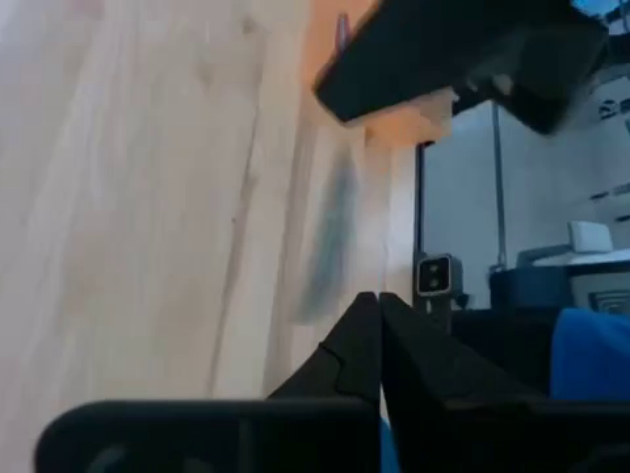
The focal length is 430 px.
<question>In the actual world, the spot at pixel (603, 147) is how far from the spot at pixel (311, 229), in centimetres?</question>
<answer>Close to 355.7 centimetres.</answer>
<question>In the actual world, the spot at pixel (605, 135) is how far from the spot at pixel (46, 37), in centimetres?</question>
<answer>Close to 375.3 centimetres.</answer>
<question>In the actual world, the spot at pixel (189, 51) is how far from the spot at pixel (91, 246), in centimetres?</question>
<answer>Close to 19.4 centimetres.</answer>
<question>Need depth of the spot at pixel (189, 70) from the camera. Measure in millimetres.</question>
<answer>Looks like 379 millimetres.</answer>
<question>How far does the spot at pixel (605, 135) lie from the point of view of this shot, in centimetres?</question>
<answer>311.2 centimetres or so.</answer>
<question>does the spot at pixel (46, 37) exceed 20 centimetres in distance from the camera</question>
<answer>Yep.</answer>
